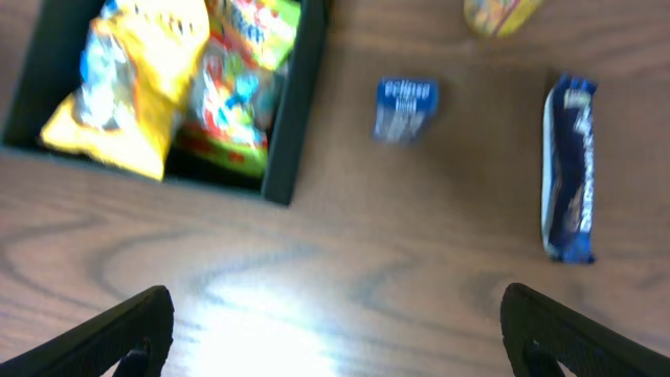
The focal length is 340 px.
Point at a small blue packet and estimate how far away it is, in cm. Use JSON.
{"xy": [568, 105], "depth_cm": 26.9}
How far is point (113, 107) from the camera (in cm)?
22.5
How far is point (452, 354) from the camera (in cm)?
27.0
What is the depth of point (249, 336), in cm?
28.2
